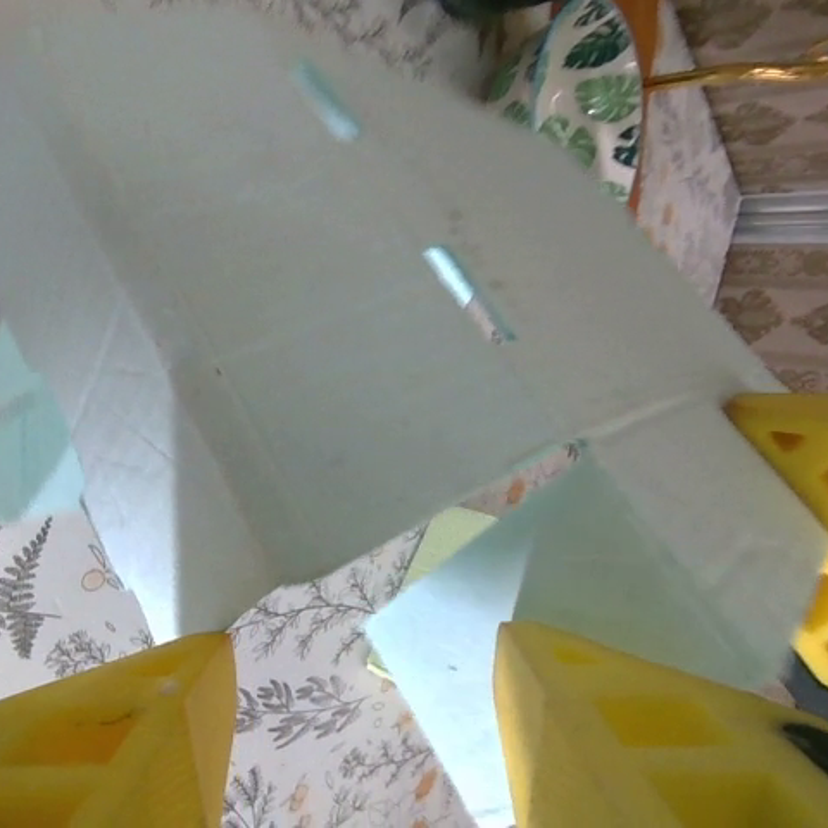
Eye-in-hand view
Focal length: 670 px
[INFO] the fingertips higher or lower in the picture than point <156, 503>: lower
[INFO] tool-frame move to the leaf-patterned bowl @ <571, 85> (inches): right: 4.8; up: 3.0; forward: 14.1
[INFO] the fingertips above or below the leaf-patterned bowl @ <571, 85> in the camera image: below
